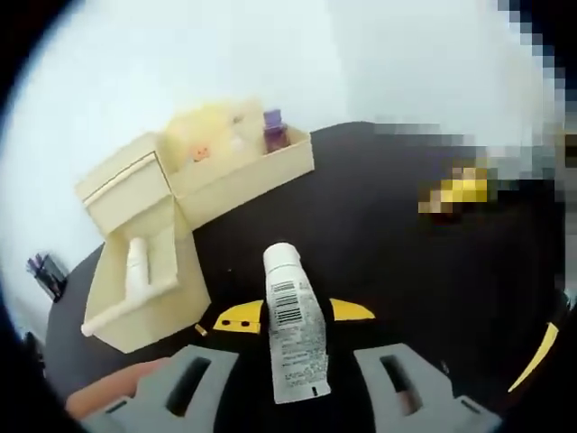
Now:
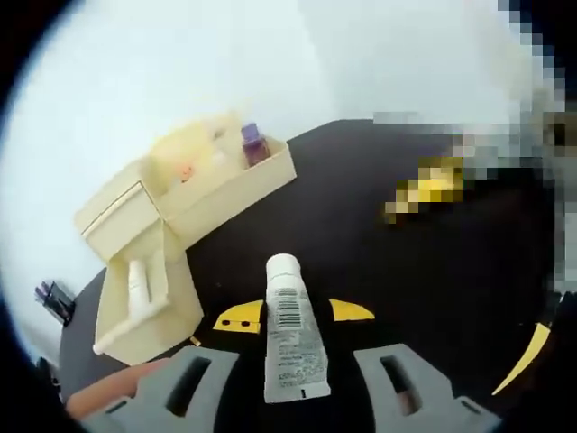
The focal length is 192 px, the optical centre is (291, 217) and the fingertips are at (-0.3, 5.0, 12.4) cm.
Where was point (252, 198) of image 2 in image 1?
[268, 186]
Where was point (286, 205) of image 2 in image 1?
[301, 197]
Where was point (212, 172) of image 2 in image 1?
[228, 155]
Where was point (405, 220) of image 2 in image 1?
[429, 221]
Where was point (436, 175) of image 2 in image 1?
[470, 176]
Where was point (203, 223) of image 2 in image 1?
[216, 204]
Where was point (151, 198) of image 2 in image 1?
[164, 172]
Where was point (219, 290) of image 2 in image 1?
[229, 274]
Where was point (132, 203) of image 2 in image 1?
[140, 175]
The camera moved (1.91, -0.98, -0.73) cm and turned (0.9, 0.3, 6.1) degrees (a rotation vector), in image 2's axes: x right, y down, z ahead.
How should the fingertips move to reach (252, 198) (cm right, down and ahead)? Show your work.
Match in image 1: (268, 186)
Lens distortion: small
Without the rotation = (268, 186) rotated by (-0.9, -0.3, -6.1) degrees = (264, 192)
Parallax in x = 264 - 252 = 12 px
Pixels from centre = 264 - 291 = -27 px
Depth = (focal length × move right - pixels from centre × move ahead) / parallax = (192 × 1.91 - (-27) × (-0.73)) / 12 = (366.72 - 19.71) / 12 = 347.01 / 12 = 28.9 cm
Right of the camera = (x - centre x) × depth / focal length = (252 - 291) × 28.9 / 192 = -5.9 cm
Down from the camera = (y - centre y) × depth / focal length = (198 - 217) × 28.9 / 192 = -2.9 cm
From the fingertips = (right, down, depth) - fingertips = (-5.9, -2.9, 28.9) - (-0.3, 5.0, 12.4) = (-5.6, -7.9, 16.5) cm
Is that point where the fingertips would close? no
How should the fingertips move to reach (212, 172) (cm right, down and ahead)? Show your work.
Match in image 1: (228, 155)
Lens distortion: small
Without the rotation = (228, 155) rotated by (-0.9, -0.3, -6.1) degrees = (221, 165)
Parallax in x = 221 - 212 = 9 px, too small to triangulate
Estimated depth ≈ 29.5 cm
Right of the camera ≈ -13.3 cm
Down from the camera ≈ -7.4 cm
From the fingertips = (right, down, depth) - fingertips = (-13.3, -7.4, 29.5) - (-0.3, 5.0, 12.4) = (-13.0, -12.4, 17.1) cm
Is that point where the fingertips would close? no
